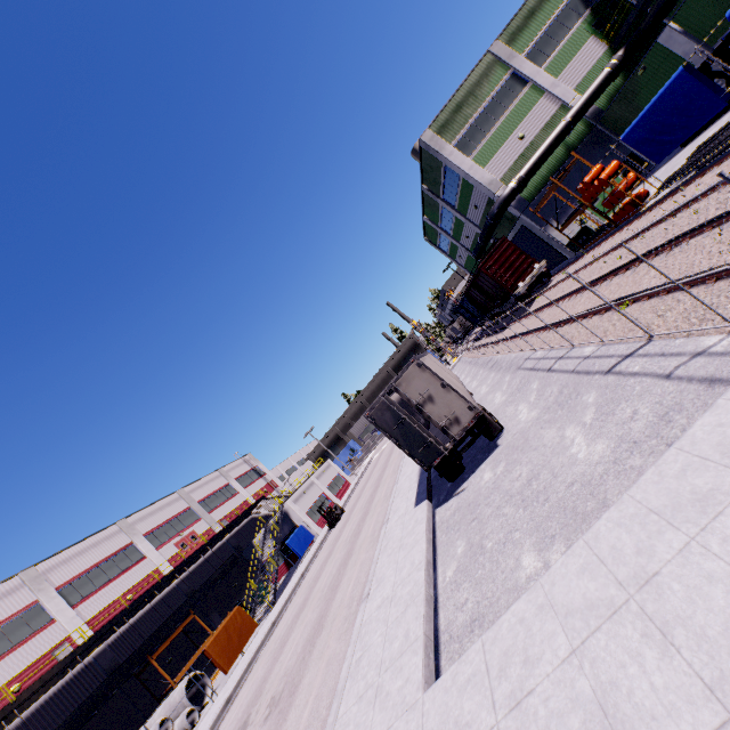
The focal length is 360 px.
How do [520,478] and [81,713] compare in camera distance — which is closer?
[520,478]

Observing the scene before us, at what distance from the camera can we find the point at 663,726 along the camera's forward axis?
2.71 m

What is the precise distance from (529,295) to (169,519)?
39720mm

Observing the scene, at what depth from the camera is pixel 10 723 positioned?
64.5ft

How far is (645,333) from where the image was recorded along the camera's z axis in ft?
25.8

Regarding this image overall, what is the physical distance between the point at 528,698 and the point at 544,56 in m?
37.5

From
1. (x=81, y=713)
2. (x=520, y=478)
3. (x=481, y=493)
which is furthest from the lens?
(x=81, y=713)

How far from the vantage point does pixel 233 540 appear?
40562 millimetres

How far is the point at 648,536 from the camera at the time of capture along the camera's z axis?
4000 mm

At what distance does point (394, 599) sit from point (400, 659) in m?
2.27

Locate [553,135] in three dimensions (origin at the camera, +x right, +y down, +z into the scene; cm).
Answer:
(1345, -1638, 2602)

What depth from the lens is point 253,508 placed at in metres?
45.8

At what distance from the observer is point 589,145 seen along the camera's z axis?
88.2ft

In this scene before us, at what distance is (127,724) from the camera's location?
22797 mm

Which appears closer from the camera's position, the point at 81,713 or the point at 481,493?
the point at 481,493

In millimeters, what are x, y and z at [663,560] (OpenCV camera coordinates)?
(2986, 1958, 3654)

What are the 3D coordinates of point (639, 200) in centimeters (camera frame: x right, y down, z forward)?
(1413, -849, 1880)

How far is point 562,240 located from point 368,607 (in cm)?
2758

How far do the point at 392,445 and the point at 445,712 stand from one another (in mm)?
39595

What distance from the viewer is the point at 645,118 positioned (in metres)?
14.3

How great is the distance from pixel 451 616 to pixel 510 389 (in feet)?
34.9

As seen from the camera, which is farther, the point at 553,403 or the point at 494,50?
the point at 494,50

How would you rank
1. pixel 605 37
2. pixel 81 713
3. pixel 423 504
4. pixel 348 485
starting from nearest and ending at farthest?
pixel 423 504 → pixel 81 713 → pixel 605 37 → pixel 348 485
